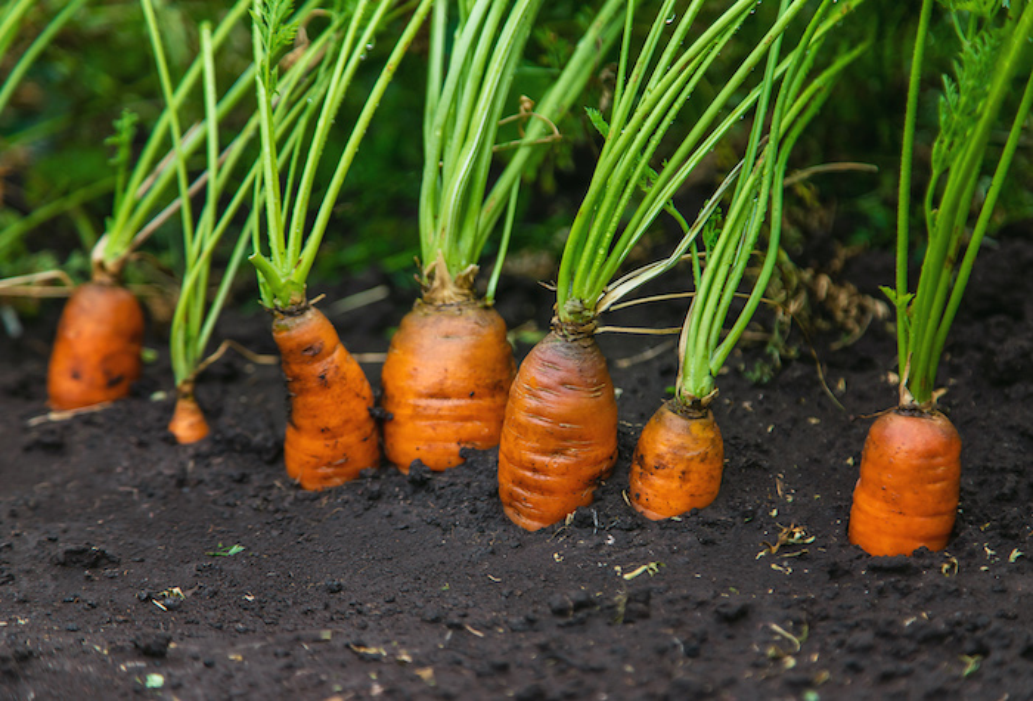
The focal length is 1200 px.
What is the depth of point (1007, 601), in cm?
34.0
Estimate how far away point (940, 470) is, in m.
0.362
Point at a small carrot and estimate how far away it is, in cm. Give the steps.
Location: (557, 430)
Endpoints: (536, 529), (577, 331)
Apparent size = √((577 - 536)² + (529 - 331)²) = 202 px
True size ≈ 6.5 cm
Depth = focal length × true size / apparent size = 1200 × 6.5 / 202 = 38.6 cm
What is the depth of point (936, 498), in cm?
36.4
